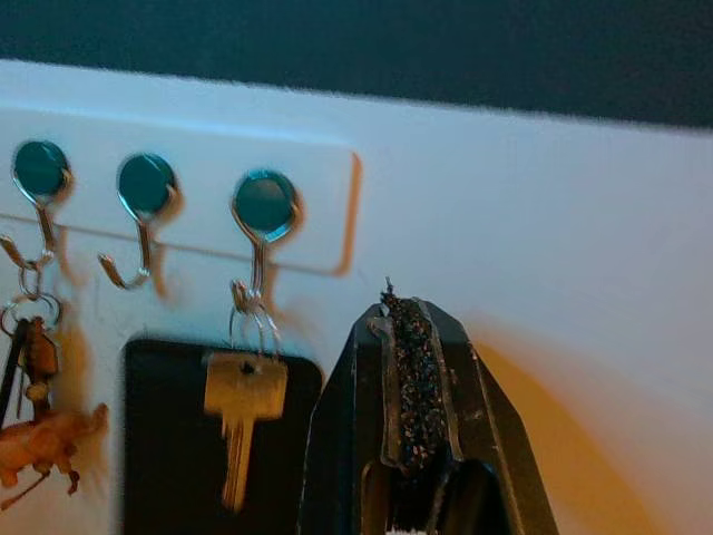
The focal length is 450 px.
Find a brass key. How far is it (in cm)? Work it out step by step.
Pixel: (242, 412)
Edge pixels: (239, 511), (248, 353)
Span in the image = sqrt((248 - 239)**2 + (511 - 353)**2) = 158 px
True span ~ 5.0 cm
Depth = focal length * true span / span in the image = 450 * 5.0 / 158 = 14.2 cm
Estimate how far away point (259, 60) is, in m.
0.14
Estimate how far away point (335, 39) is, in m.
0.14
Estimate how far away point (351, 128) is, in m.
0.13
